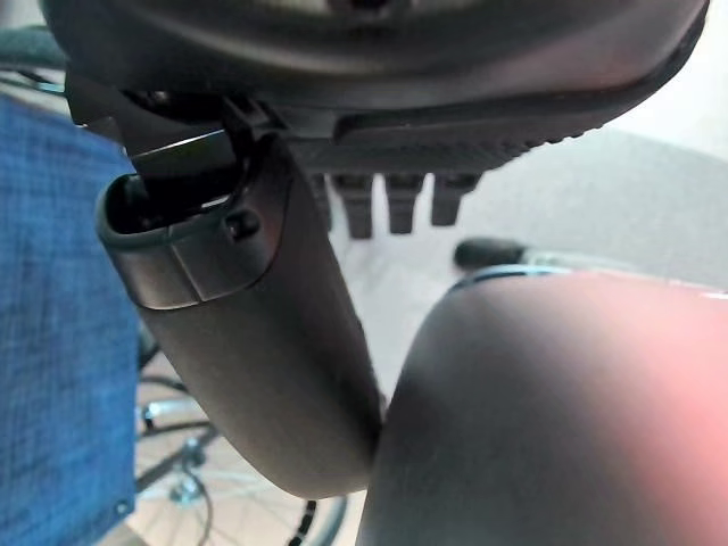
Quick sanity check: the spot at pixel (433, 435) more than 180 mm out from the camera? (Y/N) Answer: N.
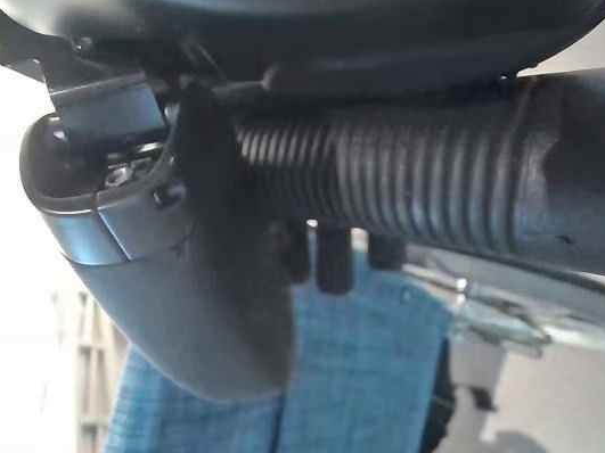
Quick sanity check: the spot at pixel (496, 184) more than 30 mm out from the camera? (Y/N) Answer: Y.
